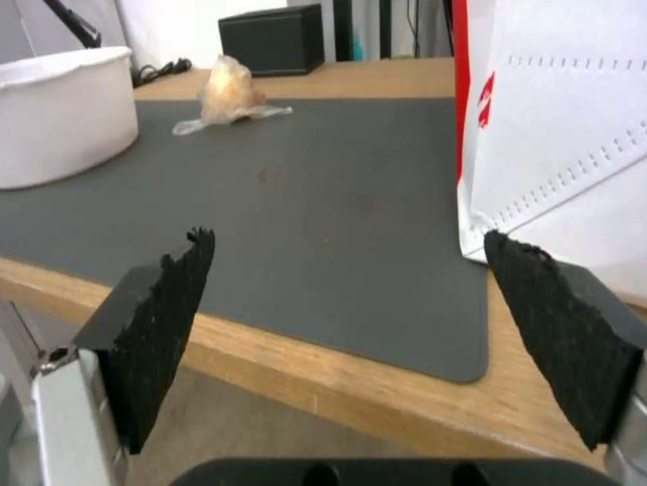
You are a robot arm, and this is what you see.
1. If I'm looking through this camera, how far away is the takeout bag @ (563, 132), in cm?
Roughly 15.7 cm from the viewpoint.
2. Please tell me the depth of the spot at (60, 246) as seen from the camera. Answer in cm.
30.1 cm or so.
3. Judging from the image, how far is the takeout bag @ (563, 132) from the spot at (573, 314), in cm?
Straight line: 10.6 cm.
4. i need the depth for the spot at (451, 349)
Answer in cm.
Maybe 16.8 cm.
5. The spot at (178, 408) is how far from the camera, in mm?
About 1170 mm from the camera.
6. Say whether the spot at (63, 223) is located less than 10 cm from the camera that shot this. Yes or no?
no
